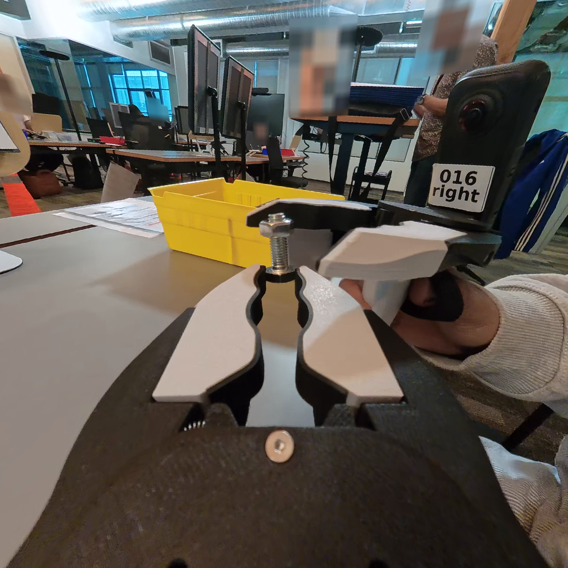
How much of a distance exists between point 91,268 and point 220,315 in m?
0.370

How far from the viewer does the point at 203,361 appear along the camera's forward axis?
0.073 m

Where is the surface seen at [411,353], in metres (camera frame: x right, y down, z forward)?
(0.040, 0.022, 0.075)

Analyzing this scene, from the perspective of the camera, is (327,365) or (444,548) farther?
(327,365)

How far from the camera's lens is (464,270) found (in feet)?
6.587

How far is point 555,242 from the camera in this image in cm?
338.0

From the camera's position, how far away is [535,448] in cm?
88.6

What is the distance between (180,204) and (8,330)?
0.783ft

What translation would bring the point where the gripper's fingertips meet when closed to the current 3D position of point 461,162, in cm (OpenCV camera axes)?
(11.9, -7.1, 1.4)

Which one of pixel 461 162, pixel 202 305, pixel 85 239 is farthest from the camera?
pixel 85 239

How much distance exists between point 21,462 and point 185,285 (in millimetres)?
217

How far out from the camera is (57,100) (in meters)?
3.247

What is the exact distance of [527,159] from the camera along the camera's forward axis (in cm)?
151.0

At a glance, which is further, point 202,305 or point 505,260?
point 505,260

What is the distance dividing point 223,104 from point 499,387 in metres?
1.449

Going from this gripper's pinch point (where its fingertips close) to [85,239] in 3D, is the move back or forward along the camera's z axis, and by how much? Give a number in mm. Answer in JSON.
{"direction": "forward", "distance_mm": 298}

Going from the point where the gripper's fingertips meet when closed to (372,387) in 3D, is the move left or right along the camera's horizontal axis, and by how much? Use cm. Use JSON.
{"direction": "right", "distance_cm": 2.6}

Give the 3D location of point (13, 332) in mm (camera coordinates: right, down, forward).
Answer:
(-265, 48, 233)

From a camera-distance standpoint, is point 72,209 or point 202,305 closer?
point 202,305

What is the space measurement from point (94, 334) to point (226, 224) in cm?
20.7

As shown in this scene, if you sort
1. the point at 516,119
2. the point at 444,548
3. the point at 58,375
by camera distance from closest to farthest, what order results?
the point at 444,548
the point at 516,119
the point at 58,375

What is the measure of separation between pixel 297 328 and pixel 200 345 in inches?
7.91

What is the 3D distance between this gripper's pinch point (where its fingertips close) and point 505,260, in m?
3.521

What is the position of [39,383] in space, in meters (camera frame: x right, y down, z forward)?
(-0.196, 0.080, 0.191)

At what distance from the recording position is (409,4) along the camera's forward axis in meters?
3.392

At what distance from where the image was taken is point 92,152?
362.6 centimetres

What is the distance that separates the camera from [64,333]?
237 mm
